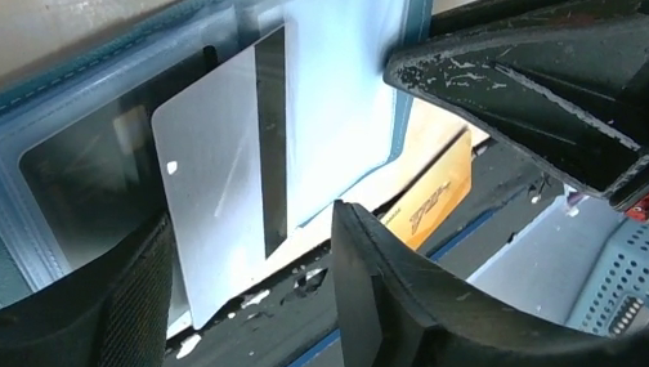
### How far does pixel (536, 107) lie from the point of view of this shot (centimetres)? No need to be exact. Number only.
19

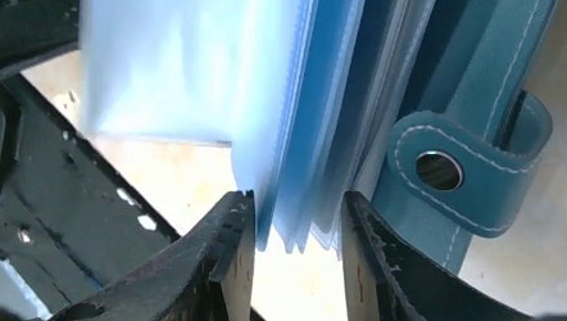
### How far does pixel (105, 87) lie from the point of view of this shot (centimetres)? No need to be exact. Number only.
19

